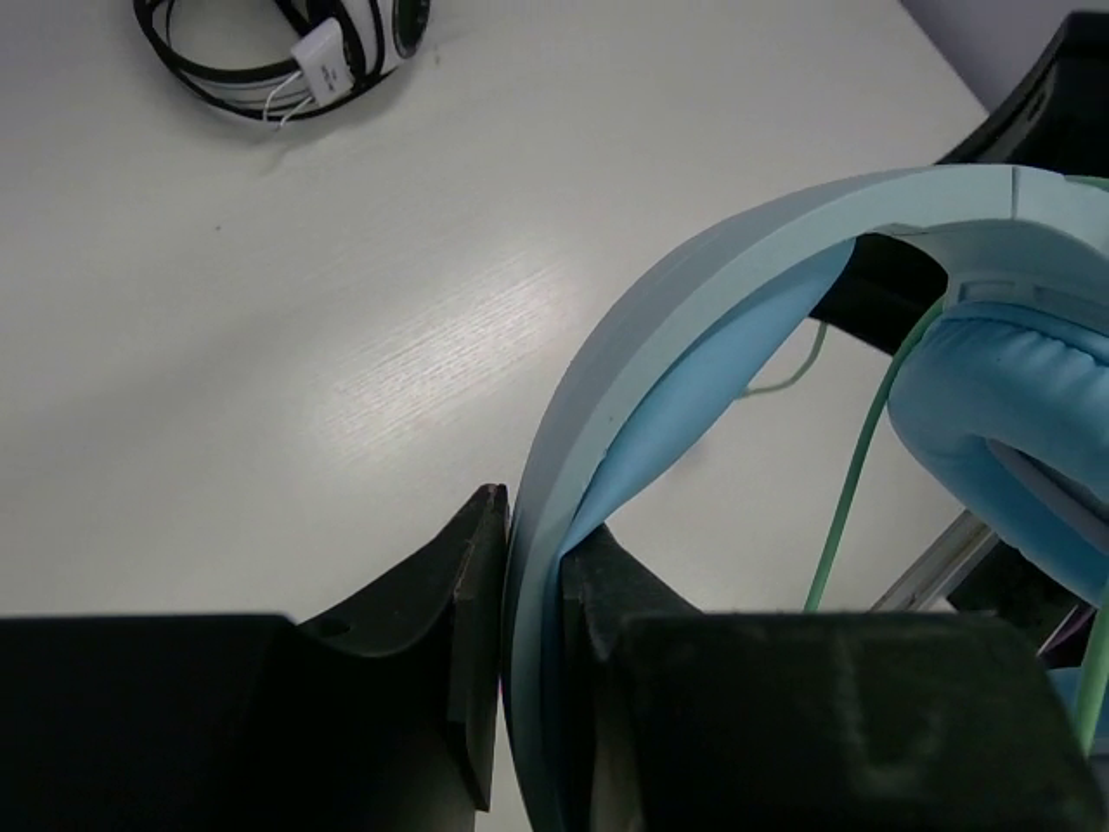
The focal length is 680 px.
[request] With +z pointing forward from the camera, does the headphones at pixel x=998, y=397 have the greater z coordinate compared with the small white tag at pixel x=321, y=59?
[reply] no
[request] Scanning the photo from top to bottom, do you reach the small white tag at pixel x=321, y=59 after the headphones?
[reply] no
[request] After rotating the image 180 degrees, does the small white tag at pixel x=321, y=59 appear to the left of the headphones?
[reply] no
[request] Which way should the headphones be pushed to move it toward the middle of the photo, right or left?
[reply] left
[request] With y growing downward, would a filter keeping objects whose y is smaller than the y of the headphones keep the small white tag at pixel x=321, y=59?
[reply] yes
